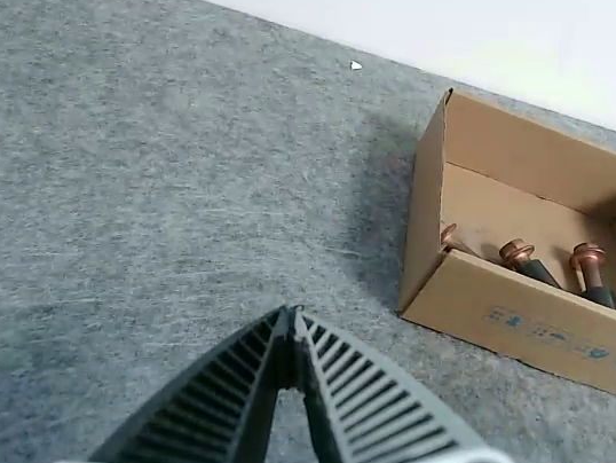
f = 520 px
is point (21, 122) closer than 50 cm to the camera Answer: Yes
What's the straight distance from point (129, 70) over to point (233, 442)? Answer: ~28.9 cm
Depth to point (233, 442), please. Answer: ~8.7 cm
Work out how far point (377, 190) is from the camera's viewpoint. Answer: ~31.4 cm
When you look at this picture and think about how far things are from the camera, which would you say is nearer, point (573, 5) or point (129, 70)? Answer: Point (129, 70)
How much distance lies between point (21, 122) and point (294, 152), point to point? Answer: ~14.5 cm
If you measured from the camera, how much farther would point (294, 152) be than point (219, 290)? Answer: ~8.3 cm
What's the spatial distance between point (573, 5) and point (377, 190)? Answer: ~23.2 cm
